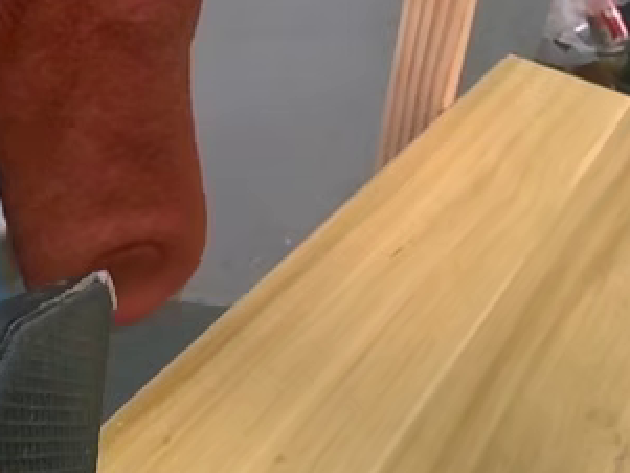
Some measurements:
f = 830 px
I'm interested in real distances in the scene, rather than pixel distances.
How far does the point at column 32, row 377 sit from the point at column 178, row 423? roughly 9.5 inches
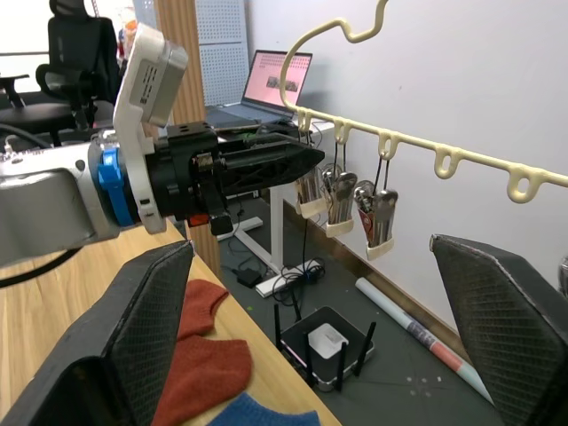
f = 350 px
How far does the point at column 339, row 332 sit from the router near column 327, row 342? roughly 2.4 inches
